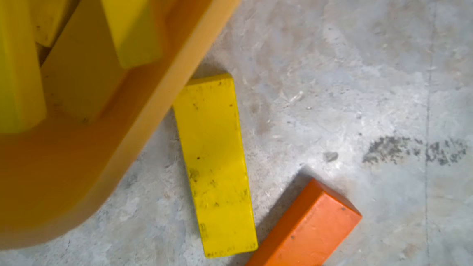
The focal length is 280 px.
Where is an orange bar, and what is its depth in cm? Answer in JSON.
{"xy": [315, 224], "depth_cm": 14.7}
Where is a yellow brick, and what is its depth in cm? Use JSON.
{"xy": [206, 104], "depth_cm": 12.8}
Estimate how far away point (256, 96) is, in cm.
14.2
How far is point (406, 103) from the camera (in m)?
0.144
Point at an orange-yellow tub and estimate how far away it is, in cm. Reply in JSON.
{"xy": [5, 190], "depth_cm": 10.2}
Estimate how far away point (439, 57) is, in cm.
13.8
